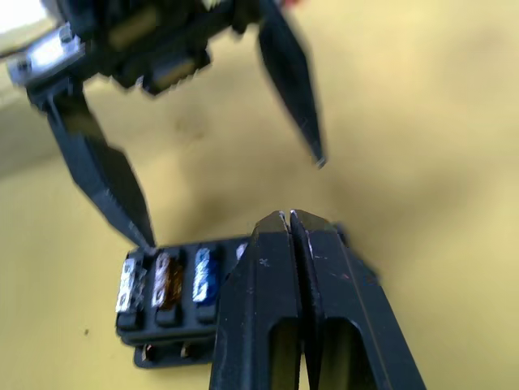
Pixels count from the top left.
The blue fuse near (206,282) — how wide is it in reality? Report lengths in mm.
10 millimeters.
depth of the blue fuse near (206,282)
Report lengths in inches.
4.8 inches.
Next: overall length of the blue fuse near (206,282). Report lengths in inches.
0.9 inches.
